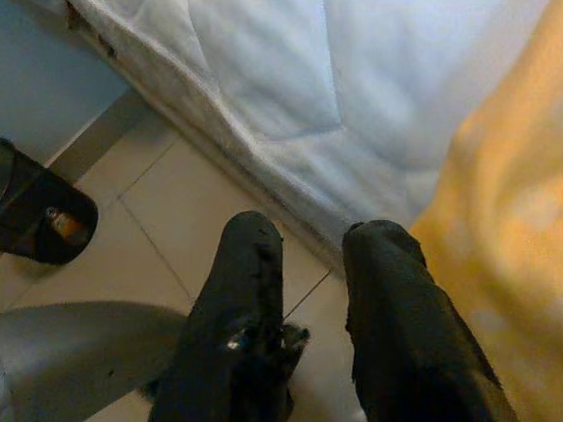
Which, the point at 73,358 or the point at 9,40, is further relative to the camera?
the point at 9,40

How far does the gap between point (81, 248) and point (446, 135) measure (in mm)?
1021

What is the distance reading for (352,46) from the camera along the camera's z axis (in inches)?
6.61

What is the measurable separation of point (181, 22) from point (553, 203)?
0.242 metres

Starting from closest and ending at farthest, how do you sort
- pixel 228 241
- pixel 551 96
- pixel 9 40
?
pixel 228 241
pixel 551 96
pixel 9 40

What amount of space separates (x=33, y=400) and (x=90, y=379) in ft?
0.163

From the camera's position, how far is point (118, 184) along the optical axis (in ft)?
3.313

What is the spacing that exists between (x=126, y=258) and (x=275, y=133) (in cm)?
79.5

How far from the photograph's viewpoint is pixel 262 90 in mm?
216

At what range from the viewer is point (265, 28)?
0.201 meters

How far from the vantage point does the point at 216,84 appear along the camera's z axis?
0.838ft

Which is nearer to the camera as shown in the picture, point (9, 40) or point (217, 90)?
point (217, 90)

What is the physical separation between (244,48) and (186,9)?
67 mm

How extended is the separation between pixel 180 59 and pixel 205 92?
0.033 meters

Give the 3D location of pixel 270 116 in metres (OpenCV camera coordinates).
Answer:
(-0.006, -0.054, 0.222)

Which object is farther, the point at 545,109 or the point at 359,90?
the point at 359,90

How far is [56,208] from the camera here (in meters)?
0.935

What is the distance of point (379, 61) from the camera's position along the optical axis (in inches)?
6.30

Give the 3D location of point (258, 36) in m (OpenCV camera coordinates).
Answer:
(-0.012, -0.093, 0.205)

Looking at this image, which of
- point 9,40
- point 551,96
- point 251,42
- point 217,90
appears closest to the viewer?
point 551,96

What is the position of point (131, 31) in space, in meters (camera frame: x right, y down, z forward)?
(-0.128, -0.152, 0.328)

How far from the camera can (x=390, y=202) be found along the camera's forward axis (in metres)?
0.185

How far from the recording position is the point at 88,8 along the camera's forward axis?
384 millimetres
